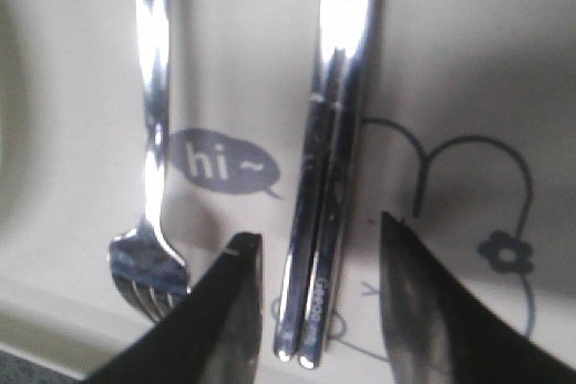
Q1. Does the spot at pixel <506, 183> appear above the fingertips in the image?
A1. yes

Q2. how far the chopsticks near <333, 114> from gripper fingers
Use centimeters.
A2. 3.4 centimeters

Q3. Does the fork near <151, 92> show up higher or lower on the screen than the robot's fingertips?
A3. higher

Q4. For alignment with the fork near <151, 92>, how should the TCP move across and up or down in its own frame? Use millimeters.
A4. left 43 millimeters and up 31 millimeters

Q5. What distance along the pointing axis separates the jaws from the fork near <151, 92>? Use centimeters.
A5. 3.0 centimeters

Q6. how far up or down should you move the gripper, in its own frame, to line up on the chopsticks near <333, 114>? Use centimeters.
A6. up 3.0 centimeters

